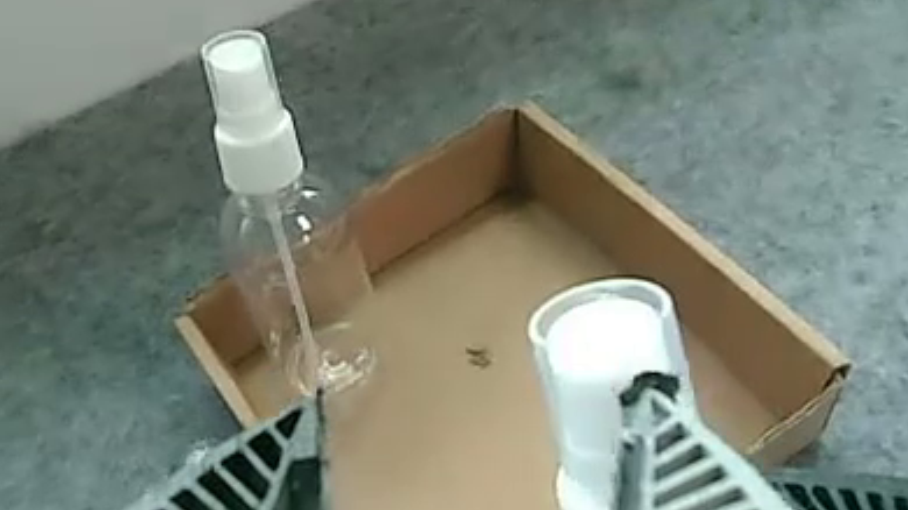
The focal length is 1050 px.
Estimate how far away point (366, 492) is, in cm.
35.2
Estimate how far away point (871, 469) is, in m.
0.33
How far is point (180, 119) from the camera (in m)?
0.49
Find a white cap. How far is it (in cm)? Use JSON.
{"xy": [257, 145], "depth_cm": 28.8}
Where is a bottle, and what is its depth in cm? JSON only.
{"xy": [294, 255], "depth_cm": 32.0}
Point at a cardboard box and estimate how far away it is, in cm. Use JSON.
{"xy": [506, 215], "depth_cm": 41.4}
